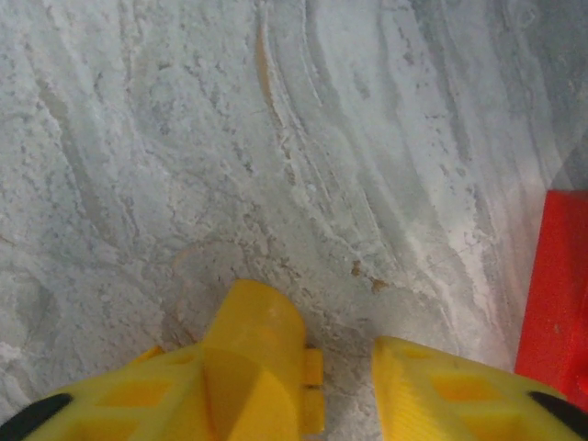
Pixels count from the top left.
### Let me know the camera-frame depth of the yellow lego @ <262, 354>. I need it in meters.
Along the camera's viewing axis, the yellow lego @ <262, 354> is 0.075 meters out.

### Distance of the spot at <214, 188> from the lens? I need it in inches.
The distance from the camera to the spot at <214, 188> is 3.8 inches.

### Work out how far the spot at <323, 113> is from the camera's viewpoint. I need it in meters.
The spot at <323, 113> sits 0.088 meters from the camera.

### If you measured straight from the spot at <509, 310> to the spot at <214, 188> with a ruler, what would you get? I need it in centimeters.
The vector from the spot at <509, 310> to the spot at <214, 188> has a length of 8.7 centimeters.

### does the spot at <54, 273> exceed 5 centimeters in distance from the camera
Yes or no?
Yes

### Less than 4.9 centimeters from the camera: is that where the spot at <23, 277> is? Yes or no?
No

